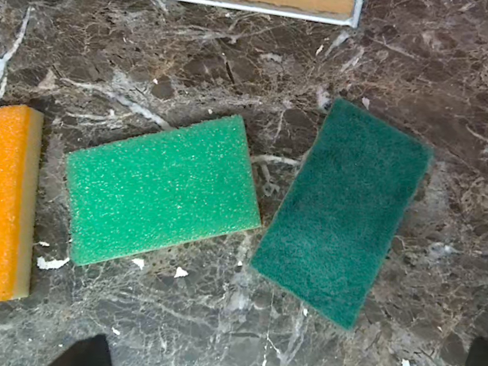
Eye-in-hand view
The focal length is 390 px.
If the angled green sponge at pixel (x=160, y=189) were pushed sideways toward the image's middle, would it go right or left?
right
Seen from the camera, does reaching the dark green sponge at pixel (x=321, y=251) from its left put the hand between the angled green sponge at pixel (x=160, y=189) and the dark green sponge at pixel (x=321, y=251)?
yes
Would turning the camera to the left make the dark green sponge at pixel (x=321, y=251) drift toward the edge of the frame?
yes
